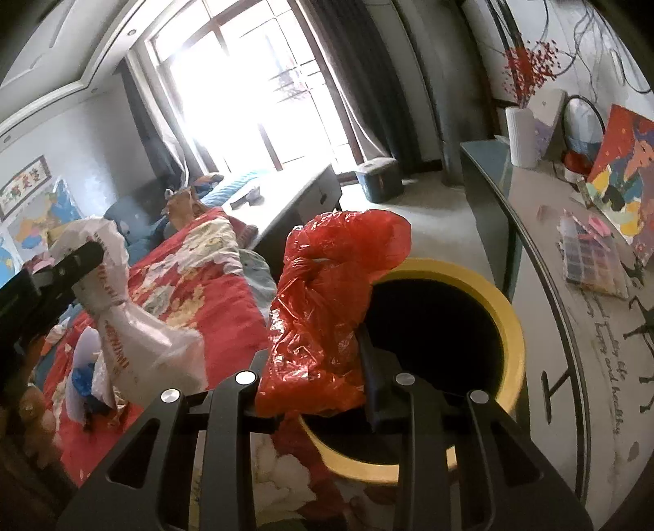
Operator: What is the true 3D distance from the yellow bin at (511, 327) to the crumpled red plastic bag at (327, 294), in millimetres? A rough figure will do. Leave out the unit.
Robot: 205
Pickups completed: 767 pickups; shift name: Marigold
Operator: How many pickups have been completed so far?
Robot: So far, 767 pickups have been completed.
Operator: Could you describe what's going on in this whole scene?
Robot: A black gripper holds a crumpled red plastic bag near a round, yellow-rimmed bin with a dark inside. To the left is a bed with red floral bedding and a white plastic bag above it, and to the right is a cabinet with a vase and colorful artwork on top. A bright window with dark curtains is in the background.
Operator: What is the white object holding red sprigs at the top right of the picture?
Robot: A white vase
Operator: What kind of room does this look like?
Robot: It looks like a bedroom with a large, bright window and dark curtains.
